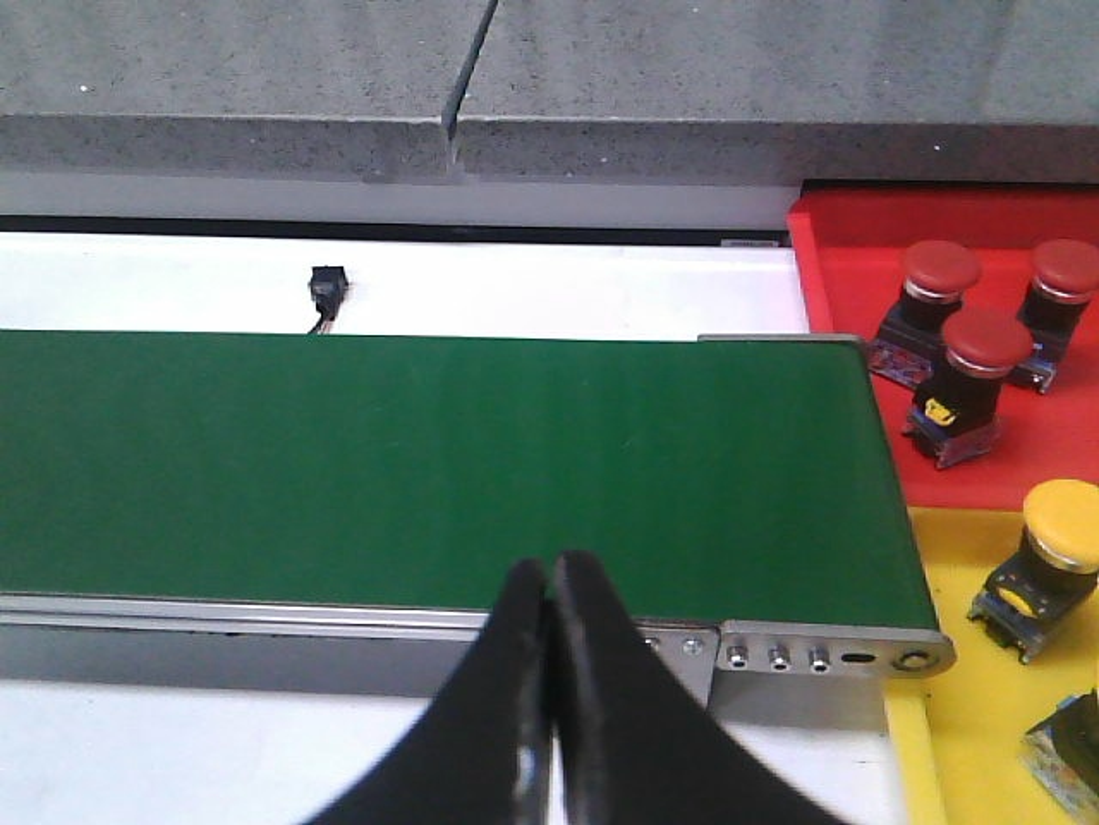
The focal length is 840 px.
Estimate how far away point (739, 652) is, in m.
0.302
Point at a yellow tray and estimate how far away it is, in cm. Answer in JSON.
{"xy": [962, 549], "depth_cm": 38.6}
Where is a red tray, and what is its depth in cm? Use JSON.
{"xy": [840, 258], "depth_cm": 55.3}
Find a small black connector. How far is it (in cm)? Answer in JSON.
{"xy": [323, 289], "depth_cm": 53.6}
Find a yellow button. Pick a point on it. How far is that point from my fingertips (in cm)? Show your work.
Where the fingertips would meet: at (566, 625), depth ≈ 11.7 cm
Yellow button: at (1055, 531), depth ≈ 31.3 cm
Ahead = object depth − fingertip depth = 31.3 − 11.7 = 19.6 cm
Right of the fingertips ≈ 18.5 cm
Down from the fingertips ≈ 1.9 cm
Straight-line distance = √(ahead² + right² + down²) = √(19.6² + 18.5² + 1.9²) = 27.0 cm
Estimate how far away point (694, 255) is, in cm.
56.6
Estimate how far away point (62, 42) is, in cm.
61.4
